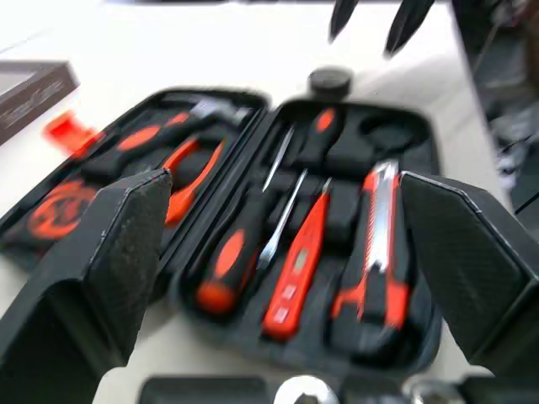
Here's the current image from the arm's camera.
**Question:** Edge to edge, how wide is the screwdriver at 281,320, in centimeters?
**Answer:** 1.7 centimeters

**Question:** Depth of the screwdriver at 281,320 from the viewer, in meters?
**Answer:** 0.164 meters

